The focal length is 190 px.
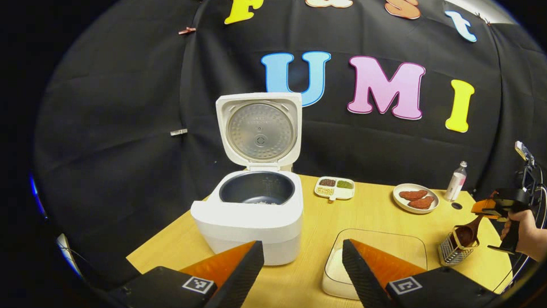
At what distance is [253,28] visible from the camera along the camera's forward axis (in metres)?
0.749

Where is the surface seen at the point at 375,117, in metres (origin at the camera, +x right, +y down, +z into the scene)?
(0.436, -0.188, 0.689)

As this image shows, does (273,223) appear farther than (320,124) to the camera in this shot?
No

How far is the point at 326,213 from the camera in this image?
1.822ft

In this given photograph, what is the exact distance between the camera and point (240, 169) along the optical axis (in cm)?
105.2

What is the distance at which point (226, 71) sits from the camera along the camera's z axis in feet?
2.842

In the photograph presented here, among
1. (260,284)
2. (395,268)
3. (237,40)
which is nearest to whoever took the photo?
(395,268)

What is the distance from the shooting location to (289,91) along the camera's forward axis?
803mm

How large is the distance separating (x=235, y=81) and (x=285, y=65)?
0.283m

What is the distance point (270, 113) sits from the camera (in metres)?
0.480

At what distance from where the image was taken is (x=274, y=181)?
0.548 meters

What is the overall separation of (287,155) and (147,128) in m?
0.769

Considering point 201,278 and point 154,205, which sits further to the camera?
point 154,205

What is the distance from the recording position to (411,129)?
0.631 metres

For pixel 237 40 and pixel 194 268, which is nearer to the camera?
pixel 194 268

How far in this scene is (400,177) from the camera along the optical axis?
70.1 centimetres

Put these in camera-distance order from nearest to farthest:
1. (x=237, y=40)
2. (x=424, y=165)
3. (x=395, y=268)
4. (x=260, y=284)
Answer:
(x=395, y=268)
(x=260, y=284)
(x=424, y=165)
(x=237, y=40)

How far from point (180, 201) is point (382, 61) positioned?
4.540 ft

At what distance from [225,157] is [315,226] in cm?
72.3

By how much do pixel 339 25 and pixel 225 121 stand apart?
71.9 centimetres

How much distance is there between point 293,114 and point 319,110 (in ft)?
1.179

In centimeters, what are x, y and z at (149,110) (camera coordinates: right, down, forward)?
(-66.5, -26.1, 76.9)

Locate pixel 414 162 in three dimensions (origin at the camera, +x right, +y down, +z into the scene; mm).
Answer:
(645, 38, 655)
